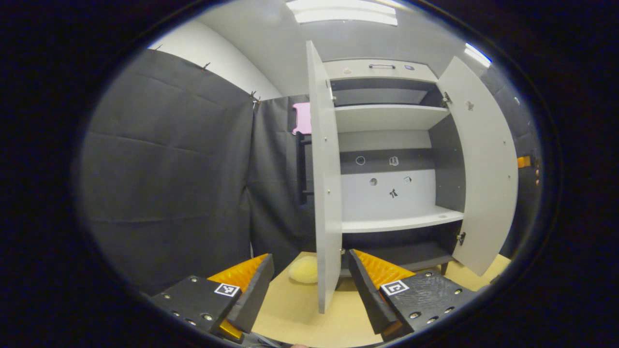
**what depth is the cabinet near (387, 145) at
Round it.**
71 cm

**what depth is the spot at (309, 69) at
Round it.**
26 cm

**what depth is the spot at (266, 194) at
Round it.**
106 cm

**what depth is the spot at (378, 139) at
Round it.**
72 cm

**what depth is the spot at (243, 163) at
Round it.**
107 cm

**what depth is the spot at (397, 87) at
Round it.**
51 cm

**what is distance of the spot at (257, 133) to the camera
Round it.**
118 cm

